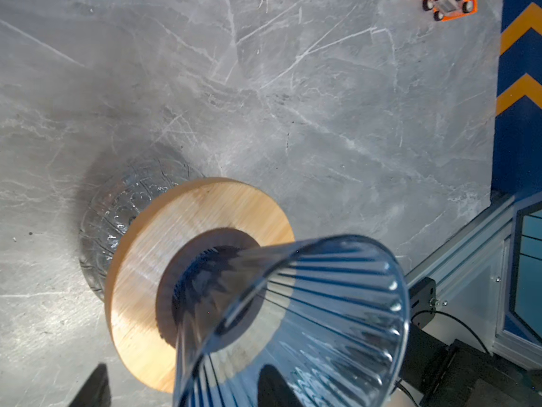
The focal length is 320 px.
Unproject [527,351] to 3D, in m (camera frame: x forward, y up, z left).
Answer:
(0.731, -0.251, -0.444)

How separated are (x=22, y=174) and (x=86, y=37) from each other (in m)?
0.09

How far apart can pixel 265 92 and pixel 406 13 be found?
18.1cm

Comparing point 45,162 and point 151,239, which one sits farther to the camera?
point 45,162

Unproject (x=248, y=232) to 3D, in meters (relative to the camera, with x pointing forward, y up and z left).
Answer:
(0.153, -0.013, 0.012)

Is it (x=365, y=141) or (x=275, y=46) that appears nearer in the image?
(x=275, y=46)

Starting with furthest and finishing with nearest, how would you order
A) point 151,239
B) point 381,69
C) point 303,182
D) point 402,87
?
1. point 402,87
2. point 381,69
3. point 303,182
4. point 151,239

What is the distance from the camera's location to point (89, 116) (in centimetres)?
18.6

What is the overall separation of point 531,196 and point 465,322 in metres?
0.21

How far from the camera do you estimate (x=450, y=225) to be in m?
0.53

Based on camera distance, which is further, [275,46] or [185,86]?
[275,46]

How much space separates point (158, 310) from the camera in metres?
0.13

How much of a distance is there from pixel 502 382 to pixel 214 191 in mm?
372

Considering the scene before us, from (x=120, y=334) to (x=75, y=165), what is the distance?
119 mm

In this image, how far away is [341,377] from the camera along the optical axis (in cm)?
14.5

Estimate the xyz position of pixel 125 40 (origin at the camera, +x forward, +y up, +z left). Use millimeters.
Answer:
(191, 100, 94)

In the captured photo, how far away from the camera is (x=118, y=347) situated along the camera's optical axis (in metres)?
0.12

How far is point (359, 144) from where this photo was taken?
0.36m

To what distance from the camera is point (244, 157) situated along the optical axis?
273 mm

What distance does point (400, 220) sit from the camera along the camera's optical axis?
1.457ft

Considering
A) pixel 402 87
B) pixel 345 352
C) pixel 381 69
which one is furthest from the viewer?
pixel 402 87

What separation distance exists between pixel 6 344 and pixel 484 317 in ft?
2.44

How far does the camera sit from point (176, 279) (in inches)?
5.25
